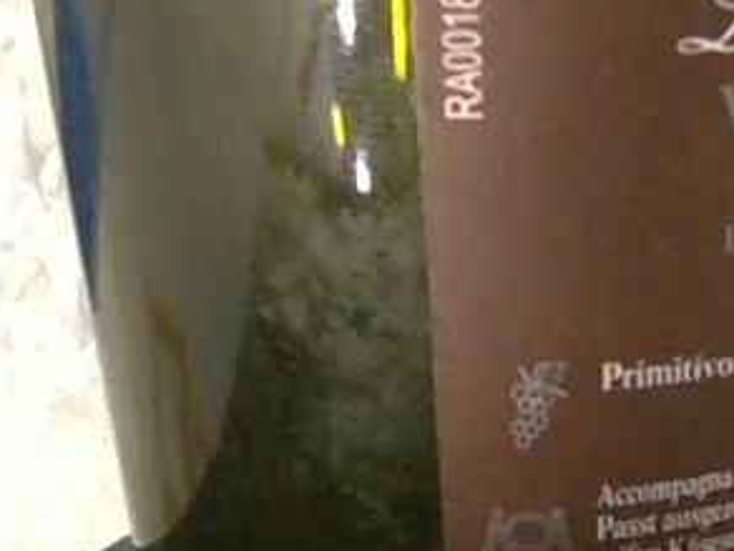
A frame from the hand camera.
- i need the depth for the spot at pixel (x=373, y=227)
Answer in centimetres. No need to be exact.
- 7 centimetres
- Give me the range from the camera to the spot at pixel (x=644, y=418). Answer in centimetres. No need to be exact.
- 7 centimetres
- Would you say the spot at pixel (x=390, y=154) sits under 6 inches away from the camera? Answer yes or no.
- Yes
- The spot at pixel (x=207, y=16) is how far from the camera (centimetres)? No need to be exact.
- 7 centimetres
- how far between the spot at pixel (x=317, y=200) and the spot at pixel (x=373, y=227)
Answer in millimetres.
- 4 millimetres
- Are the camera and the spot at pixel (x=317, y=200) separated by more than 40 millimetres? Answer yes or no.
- Yes
